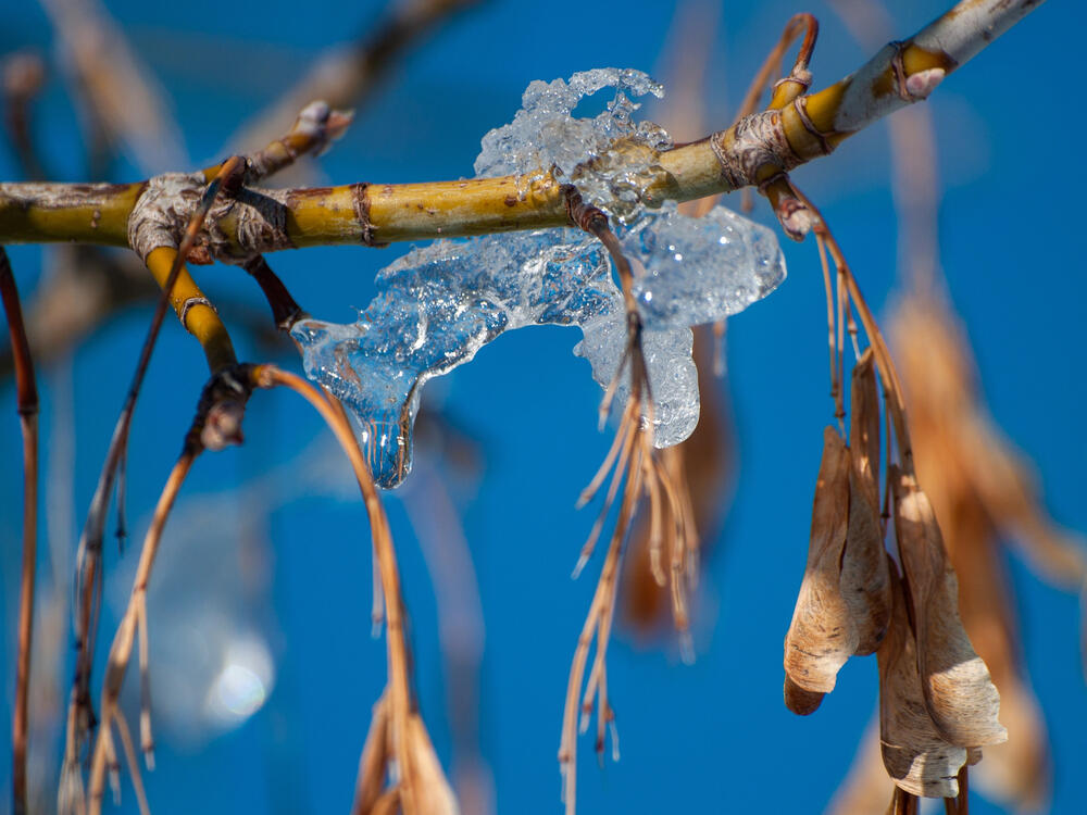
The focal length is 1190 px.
The z-distance from the camera to point <921, 666> is 0.119 meters.
Of the brown twig at <104, 488> and the translucent ice chunk at <549, 277>, the one sitting further away is the translucent ice chunk.
The range from the camera to the samara seed pod at <865, 517> is 0.123 meters.
Point <928, 688> appears at a camera distance of 0.119 meters.
The estimated depth of point <977, 597> from the camera is 0.179 meters.
Point <601, 347> has a depth from the camera of 0.142 meters.
